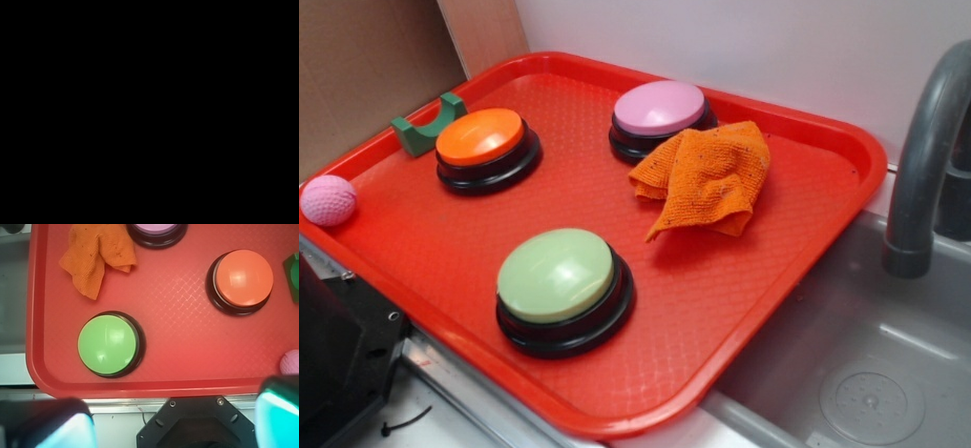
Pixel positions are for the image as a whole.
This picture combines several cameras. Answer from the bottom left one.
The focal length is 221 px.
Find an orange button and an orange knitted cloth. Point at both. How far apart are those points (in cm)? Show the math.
Orange button: at (243, 278), depth: about 27.1 cm
Orange knitted cloth: at (97, 248), depth: about 27.5 cm
Difference in the image plane: about 18.9 cm
Depth difference = 27.5 - 27.1 = 0.4 cm
Distance = sqrt(difference in the image plane^2 + depth difference^2) = sqrt(18.9^2 + 0.4^2) = 18.9 cm
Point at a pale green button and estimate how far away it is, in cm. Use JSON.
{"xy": [108, 344], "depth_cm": 25.0}
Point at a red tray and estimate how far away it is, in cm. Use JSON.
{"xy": [175, 302], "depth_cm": 30.2}
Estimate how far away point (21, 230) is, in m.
0.31
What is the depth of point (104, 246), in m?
0.28
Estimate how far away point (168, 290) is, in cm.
30.2
